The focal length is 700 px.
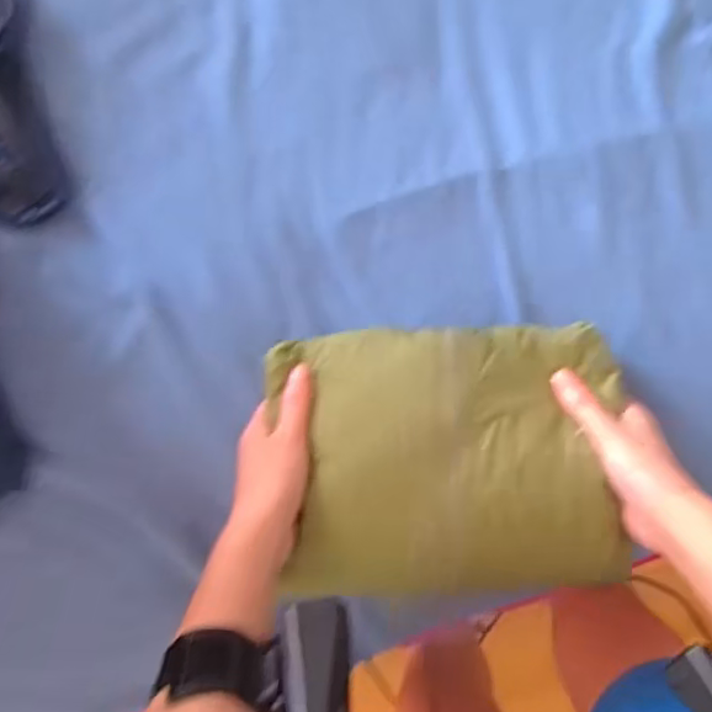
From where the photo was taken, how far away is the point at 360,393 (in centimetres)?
47.3

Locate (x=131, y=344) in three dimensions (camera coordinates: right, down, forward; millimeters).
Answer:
(-167, -10, 542)

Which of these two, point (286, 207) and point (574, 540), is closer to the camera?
point (574, 540)

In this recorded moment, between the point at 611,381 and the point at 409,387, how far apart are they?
141 mm

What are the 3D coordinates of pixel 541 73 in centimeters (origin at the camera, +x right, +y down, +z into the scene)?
(14.3, -21.8, 52.0)

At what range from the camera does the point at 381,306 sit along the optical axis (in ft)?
1.770

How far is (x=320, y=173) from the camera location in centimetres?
53.0

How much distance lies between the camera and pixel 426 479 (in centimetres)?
45.7

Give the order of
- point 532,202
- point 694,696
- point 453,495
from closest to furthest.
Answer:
1. point 694,696
2. point 453,495
3. point 532,202

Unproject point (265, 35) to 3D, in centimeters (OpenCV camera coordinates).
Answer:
(-6.8, -24.5, 52.9)

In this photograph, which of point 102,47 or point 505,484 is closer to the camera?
point 505,484

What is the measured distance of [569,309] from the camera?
1.704 ft

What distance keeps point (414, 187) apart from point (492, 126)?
76 millimetres

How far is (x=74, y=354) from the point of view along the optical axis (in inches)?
21.20

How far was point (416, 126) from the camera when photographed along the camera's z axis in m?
0.526

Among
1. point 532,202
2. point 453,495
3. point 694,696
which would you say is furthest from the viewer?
point 532,202

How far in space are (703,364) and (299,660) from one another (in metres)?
0.366

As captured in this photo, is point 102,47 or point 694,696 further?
point 102,47

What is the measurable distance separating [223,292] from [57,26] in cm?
22.9

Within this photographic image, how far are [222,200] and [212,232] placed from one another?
1.00 inches

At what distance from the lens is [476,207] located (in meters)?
0.526

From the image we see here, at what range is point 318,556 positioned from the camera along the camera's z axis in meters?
0.464

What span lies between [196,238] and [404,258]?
15.8cm
